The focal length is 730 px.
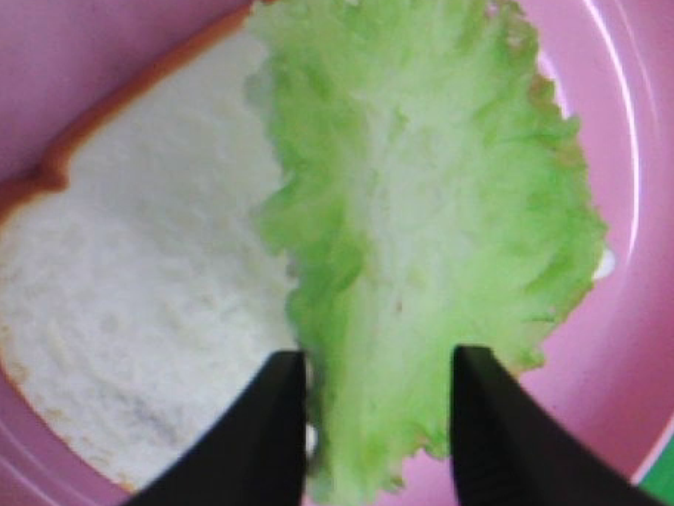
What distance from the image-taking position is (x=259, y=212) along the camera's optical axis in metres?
0.153

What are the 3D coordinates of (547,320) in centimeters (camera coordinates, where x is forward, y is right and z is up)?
(17.2, 5.0, -1.6)

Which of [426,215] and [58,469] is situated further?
[58,469]

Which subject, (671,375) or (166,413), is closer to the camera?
(166,413)

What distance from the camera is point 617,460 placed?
19.9 centimetres

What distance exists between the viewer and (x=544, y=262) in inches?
6.60

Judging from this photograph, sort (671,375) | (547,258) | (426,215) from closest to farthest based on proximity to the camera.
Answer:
(426,215) < (547,258) < (671,375)

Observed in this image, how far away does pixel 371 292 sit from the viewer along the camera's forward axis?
5.35 inches

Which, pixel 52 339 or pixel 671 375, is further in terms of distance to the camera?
pixel 671 375

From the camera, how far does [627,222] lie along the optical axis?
0.669 ft

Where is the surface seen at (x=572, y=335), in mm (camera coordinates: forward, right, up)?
(208, 67, -23)

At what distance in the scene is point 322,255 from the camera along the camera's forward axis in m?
0.130

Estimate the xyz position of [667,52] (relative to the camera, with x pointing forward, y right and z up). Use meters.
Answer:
(0.183, 0.085, 0.052)

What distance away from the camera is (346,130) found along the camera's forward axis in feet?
0.447

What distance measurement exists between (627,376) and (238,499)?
15.8 centimetres

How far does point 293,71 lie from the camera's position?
133 millimetres

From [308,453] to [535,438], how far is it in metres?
0.046

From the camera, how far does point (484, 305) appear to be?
159 millimetres

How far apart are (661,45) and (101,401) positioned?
0.159 meters

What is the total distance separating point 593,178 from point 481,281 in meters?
0.064

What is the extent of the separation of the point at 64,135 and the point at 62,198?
0.056 feet

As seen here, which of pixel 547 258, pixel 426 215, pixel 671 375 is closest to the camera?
pixel 426 215

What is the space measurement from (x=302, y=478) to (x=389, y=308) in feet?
0.126
